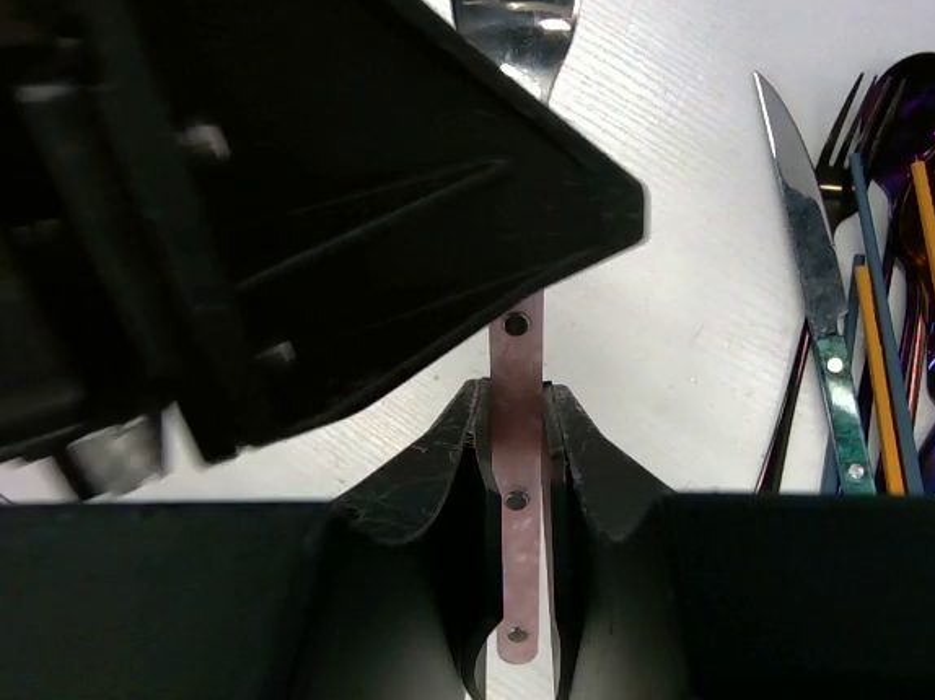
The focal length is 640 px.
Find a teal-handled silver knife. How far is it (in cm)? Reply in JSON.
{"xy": [794, 170], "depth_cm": 27.7}
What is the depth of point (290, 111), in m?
0.079
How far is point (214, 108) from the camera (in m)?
0.075
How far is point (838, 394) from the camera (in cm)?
27.2
